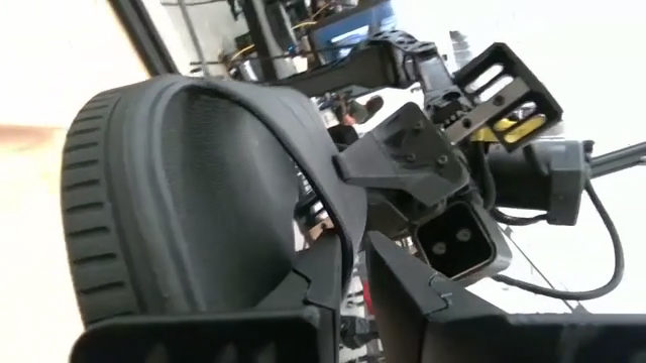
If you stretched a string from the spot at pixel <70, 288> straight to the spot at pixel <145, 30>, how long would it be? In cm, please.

47.6 centimetres

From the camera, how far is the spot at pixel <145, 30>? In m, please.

0.592 metres

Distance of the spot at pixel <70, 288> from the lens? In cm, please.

32.5 centimetres

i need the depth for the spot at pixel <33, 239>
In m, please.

0.309 metres

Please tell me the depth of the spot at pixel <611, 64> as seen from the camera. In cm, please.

233.2 centimetres

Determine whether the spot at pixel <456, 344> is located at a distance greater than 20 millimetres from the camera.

yep

